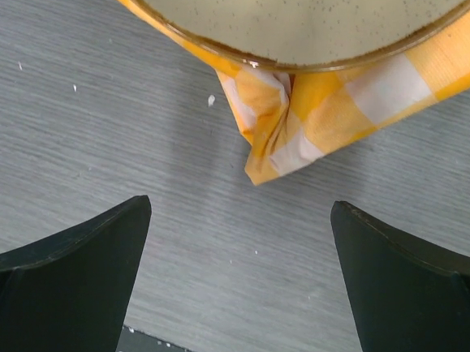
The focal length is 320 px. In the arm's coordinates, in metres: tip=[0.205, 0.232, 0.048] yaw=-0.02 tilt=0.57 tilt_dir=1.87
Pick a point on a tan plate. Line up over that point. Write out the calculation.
Tan plate: at (419, 36)
Where the gripper would land: (251, 181)
Error right in the image: about 0.066 m
Error up in the image: about 0.075 m
Image right, in the arm's axes = (cos(yaw), sin(yaw)) = (cos(-0.02), sin(-0.02)) = (1.000, -0.020)
Image up, in the arm's axes = (-sin(yaw), cos(yaw)) = (0.020, 1.000)
Move = error right * image right + error up * image up = 0.066 * (1.000, -0.020) + 0.075 * (0.020, 1.000) = (0.068, 0.074) m
Goal = tip + move = (0.205, 0.232) + (0.068, 0.074) = (0.273, 0.306) m
Length of the move = sqrt(0.068^2 + 0.074^2) = 0.100 m
Lined up before moving (within 0.02 m)? 0.100 >= 0.02, so no
